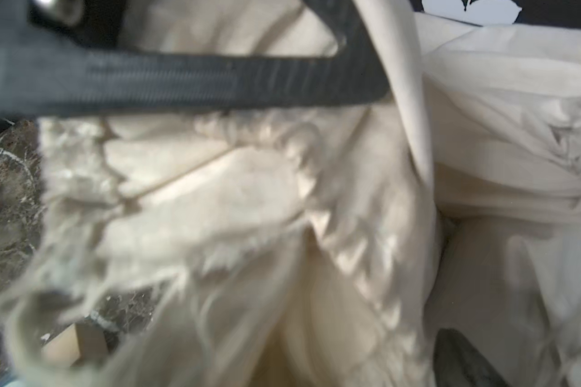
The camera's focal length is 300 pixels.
What lateral correction lines the TCP up with the wooden block (centimeters)?
Left: 18.6 cm.
fingertips to the wooden block, forward component along the approach axis only (centimeters)?
Approximately 8.3 cm.
wrist cam: the wooden block above or below the jaws' center line, how far
Use centimeters.
Down: 12.3 cm.
